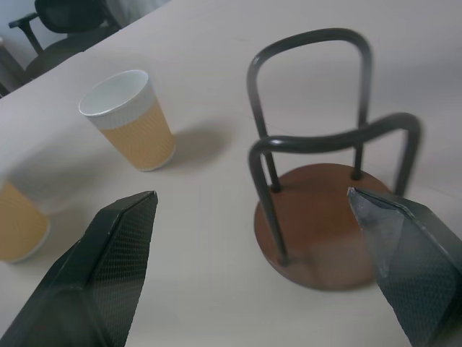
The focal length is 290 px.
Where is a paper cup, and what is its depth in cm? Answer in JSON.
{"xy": [120, 106], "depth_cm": 25.8}
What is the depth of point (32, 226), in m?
0.276
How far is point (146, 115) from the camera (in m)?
0.276
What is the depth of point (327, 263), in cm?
18.6
